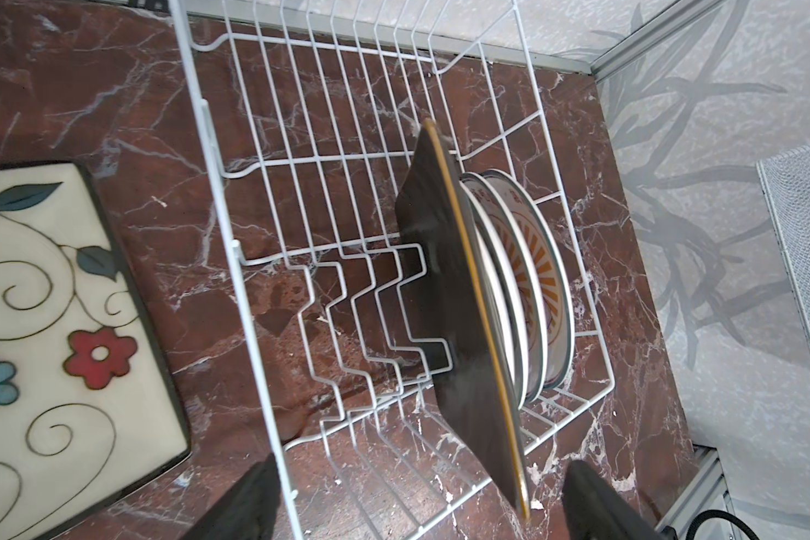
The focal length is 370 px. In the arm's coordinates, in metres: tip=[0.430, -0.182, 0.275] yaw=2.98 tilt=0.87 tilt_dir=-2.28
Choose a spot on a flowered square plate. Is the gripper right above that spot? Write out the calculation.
Flowered square plate: at (41, 417)
Spot straight below the gripper: (252, 406)
Error right in the picture ≈ -0.126 m
Error up in the picture ≈ 0.002 m
Picture right, in the arm's axes = (cos(yaw), sin(yaw)) = (cos(2.98), sin(2.98)) = (-0.987, 0.161)
Picture up, in the arm's axes = (-sin(yaw), cos(yaw)) = (-0.161, -0.987)
Move = error right × picture right + error up × picture up = -0.126 × (-0.987, 0.161) + 0.002 × (-0.161, -0.987) = (0.124, -0.022) m
New position = tip + move = (0.430, -0.182) + (0.124, -0.022) = (0.554, -0.204) m
Length of the move = √(0.124² + (-0.022)²) = 0.126 m
Lined up (within 0.02 m)? 0.126 ≥ 0.02, so no
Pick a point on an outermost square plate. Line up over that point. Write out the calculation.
Outermost square plate: at (483, 369)
Spot straight below the gripper: (252, 406)
Error right in the picture ≈ 0.083 m
Error up in the picture ≈ 0.027 m
Picture right, in the arm's axes = (cos(yaw), sin(yaw)) = (cos(2.98), sin(2.98)) = (-0.987, 0.161)
Picture up, in the arm's axes = (-sin(yaw), cos(yaw)) = (-0.161, -0.987)
Move = error right × picture right + error up × picture up = 0.083 × (-0.987, 0.161) + 0.027 × (-0.161, -0.987) = (-0.086, -0.013) m
New position = tip + move = (0.430, -0.182) + (-0.086, -0.013) = (0.344, -0.195) m
Length of the move = √((-0.086)² + (-0.013)²) = 0.087 m
Already lined up (within 0.02 m)? 0.087 ≥ 0.02, so no
